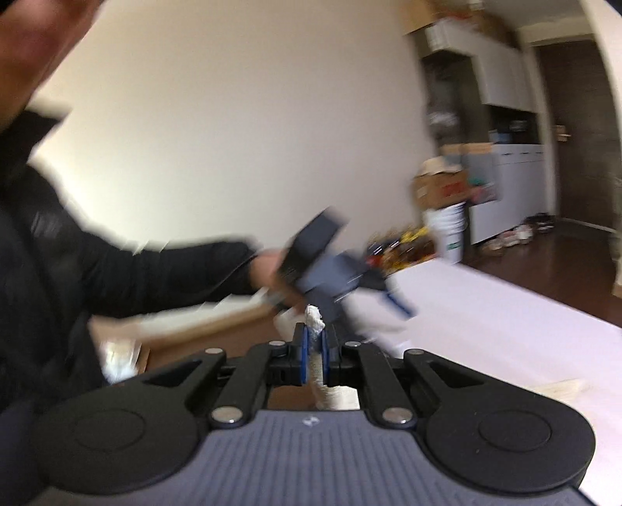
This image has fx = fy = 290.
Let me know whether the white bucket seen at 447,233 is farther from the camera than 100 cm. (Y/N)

Y

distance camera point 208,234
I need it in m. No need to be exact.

1.67 m

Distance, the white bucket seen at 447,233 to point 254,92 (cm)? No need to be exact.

164 cm

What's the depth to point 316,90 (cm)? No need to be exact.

166 cm

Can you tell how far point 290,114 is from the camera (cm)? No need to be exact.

165 cm

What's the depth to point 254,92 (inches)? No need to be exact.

60 in

